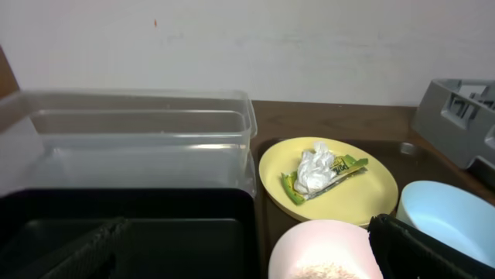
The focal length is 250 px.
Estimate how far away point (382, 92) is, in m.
0.603
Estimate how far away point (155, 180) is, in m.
0.339
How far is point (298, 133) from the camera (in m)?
0.485
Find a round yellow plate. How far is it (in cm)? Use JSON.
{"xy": [363, 198], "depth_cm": 33.4}
